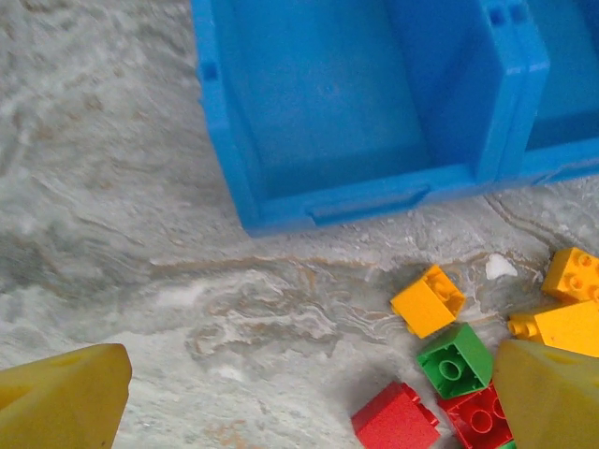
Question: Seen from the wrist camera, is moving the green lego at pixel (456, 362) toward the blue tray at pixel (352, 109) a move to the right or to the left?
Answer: left

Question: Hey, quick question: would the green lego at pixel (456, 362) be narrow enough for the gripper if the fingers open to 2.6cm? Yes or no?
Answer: no

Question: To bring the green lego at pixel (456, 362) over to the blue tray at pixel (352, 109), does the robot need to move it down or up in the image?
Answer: up

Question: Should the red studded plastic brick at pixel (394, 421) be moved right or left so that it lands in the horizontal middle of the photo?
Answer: left

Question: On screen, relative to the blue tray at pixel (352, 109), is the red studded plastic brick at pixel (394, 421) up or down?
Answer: down

